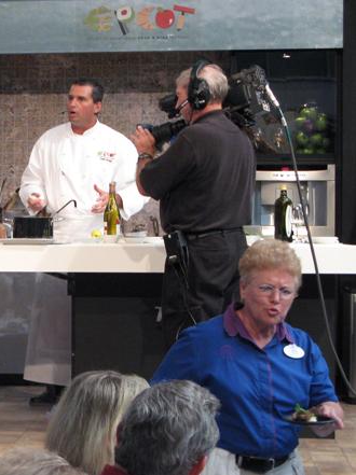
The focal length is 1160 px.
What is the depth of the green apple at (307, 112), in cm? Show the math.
Edges: (298, 112), (318, 112)
Actual span ≈ 11.7 cm
Span in pixels = 318 - 298 = 20 px
Depth = focal length * actual span / span in pixels = 1160 * 11.7 / 20 = 678.6 cm
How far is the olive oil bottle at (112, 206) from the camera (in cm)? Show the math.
Edges: (112, 182), (111, 235)
Actual span ≈ 25.8 cm
Span in pixels = sqrt((112 - 111)^2 + (235 - 182)^2) = 53 px
Depth = focal length * actual span / span in pixels = 1160 * 25.8 / 53 = 564.7 cm
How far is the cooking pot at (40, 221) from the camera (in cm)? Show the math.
Edges: (12, 226), (76, 206)
Actual span ≈ 29.6 cm
Span in pixels = sqrt((76 - 12)^2 + (226 - 206)^2) = 67 px
Depth = focal length * actual span / span in pixels = 1160 * 29.6 / 67 = 512.5 cm
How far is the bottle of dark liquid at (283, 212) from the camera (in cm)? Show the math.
Edges: (282, 189), (284, 241)
Actual span ≈ 22.5 cm
Span in pixels = sqrt((284 - 282)^2 + (241 - 189)^2) = 52 px
Depth = focal length * actual span / span in pixels = 1160 * 22.5 / 52 = 501.9 cm
